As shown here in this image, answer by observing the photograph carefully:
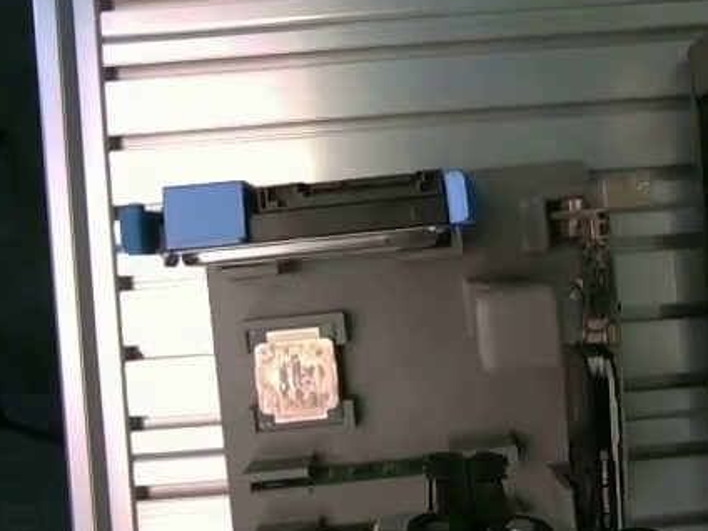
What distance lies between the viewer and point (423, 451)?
14.30 inches

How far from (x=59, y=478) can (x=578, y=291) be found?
47.88 inches

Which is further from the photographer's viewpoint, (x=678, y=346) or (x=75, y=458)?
(x=75, y=458)

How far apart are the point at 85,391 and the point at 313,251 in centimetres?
22.5

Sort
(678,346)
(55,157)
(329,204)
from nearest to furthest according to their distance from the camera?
(329,204) → (678,346) → (55,157)

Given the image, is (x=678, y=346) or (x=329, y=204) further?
(x=678, y=346)

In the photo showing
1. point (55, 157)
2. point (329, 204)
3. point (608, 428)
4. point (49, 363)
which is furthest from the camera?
point (49, 363)

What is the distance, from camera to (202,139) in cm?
38.3

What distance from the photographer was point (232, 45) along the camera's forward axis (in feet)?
1.248

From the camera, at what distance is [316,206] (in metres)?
0.220

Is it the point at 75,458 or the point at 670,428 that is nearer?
the point at 670,428

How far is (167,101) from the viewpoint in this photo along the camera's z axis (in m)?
0.384

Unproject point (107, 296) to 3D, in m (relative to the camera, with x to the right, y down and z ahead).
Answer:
(-0.139, 0.017, 0.389)

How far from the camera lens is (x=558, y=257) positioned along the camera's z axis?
1.168 feet

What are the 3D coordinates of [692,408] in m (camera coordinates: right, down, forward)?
(0.193, 0.082, 0.358)

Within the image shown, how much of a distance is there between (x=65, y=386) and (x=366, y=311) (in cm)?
17.8

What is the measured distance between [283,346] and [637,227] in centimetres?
20.8

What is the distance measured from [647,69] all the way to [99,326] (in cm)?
34.5

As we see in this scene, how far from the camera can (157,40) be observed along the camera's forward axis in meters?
0.384

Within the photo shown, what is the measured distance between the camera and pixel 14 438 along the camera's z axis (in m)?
1.279

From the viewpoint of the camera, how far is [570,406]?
0.321 meters

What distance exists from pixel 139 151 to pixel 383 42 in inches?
5.98

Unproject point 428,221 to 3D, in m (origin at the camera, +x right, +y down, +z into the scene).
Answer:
(0.025, -0.015, 0.217)
